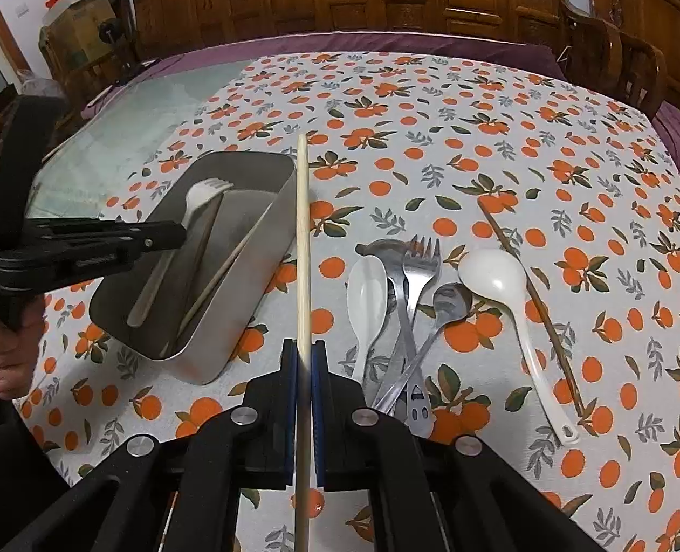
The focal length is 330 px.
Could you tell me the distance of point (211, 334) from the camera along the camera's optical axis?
21.0 cm

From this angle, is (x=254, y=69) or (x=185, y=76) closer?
(x=254, y=69)

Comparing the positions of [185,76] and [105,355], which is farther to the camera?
[185,76]

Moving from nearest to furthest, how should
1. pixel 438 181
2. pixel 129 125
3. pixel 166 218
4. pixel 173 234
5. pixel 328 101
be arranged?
pixel 173 234 < pixel 166 218 < pixel 438 181 < pixel 328 101 < pixel 129 125

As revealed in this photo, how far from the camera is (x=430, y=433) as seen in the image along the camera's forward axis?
7.54 inches

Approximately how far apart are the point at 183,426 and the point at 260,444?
184 mm

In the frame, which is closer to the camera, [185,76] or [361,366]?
[361,366]

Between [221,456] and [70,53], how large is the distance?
2.25 meters

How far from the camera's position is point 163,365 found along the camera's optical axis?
195mm

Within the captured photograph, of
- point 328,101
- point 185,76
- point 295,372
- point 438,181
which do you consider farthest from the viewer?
point 185,76

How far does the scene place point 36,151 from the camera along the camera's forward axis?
103mm

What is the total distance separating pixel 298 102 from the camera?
45.6cm

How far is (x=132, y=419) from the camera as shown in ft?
0.70

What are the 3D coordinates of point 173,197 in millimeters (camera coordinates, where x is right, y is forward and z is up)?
(-162, 292, 78)

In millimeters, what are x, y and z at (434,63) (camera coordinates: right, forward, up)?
(182, 494, 377)

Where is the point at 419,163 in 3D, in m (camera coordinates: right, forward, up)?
(0.087, 0.336, 0.119)

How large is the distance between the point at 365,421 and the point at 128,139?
2.260 feet

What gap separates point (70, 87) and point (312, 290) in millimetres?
1923

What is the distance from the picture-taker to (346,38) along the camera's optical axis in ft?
3.09

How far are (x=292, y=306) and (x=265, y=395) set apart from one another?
17.2 centimetres

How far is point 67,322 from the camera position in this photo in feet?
0.92

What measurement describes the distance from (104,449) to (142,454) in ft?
0.77

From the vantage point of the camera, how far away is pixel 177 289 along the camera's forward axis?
0.920ft
